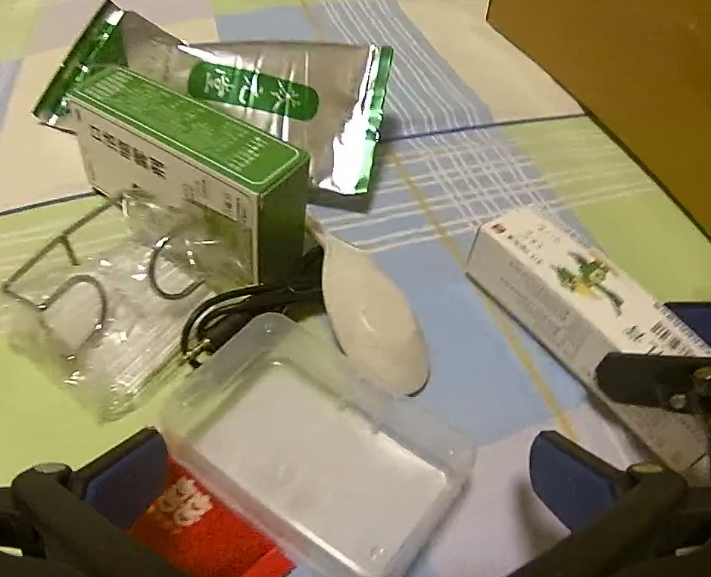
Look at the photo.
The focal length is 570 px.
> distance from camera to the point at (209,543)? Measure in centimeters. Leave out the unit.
14.6
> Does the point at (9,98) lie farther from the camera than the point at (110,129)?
yes
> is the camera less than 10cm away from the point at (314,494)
no
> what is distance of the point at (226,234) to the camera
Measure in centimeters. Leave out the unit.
20.7
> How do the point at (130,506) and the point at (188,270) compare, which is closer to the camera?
point at (130,506)
